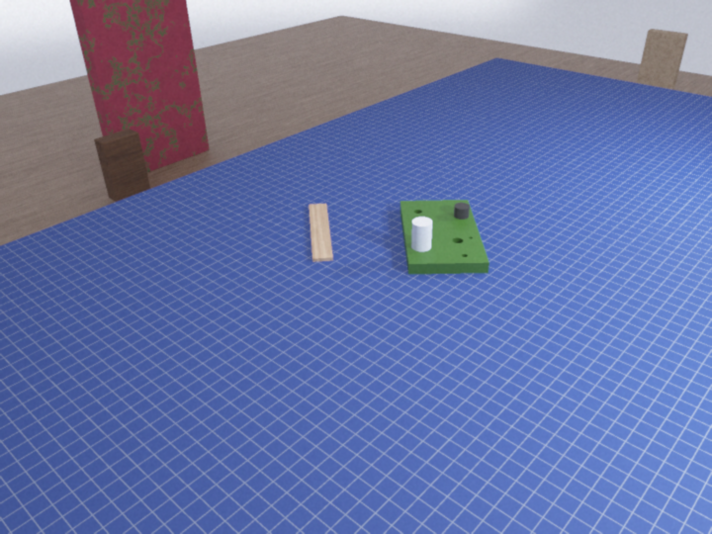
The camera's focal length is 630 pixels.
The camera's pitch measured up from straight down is 58 degrees.
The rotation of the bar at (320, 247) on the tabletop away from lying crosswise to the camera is 85 degrees.
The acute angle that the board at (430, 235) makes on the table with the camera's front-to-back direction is 1 degree.
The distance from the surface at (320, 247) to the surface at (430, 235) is 16.1 centimeters.
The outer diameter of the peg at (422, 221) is 2.7 centimeters.
